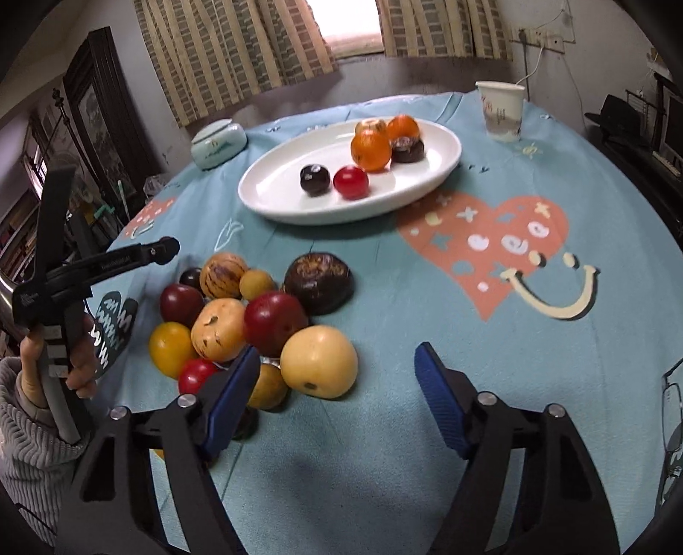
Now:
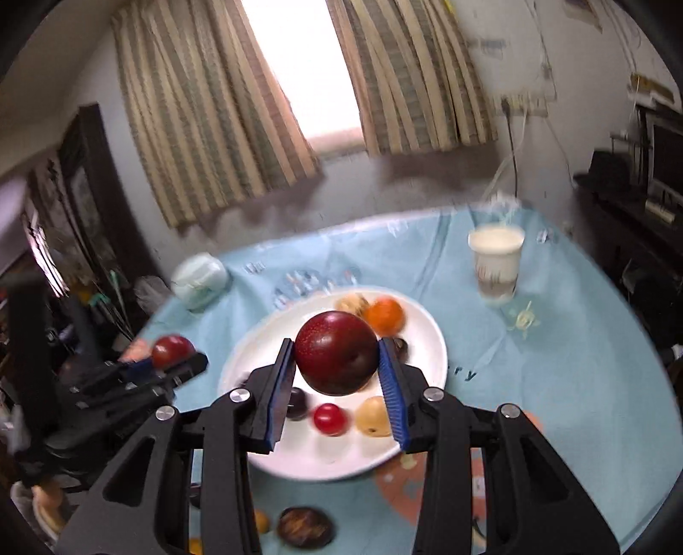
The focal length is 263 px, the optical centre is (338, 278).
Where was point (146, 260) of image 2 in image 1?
[154, 163]
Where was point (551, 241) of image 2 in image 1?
[553, 119]
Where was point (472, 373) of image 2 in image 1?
[485, 168]
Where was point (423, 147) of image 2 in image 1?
[439, 52]
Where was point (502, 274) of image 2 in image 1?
[507, 112]
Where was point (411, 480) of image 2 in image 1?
[438, 234]
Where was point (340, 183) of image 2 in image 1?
[356, 82]
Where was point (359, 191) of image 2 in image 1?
[374, 90]
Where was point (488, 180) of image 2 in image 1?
hidden
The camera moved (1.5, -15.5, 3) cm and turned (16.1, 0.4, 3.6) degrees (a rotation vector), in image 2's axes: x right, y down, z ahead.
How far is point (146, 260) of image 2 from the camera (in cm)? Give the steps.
In image 1: (154, 163)
Lens distortion: too large to triangulate
Estimated depth: about 136.4 cm
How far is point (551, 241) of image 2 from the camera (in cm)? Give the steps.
In image 1: (553, 119)
Lens distortion: too large to triangulate
Estimated depth: about 32.1 cm
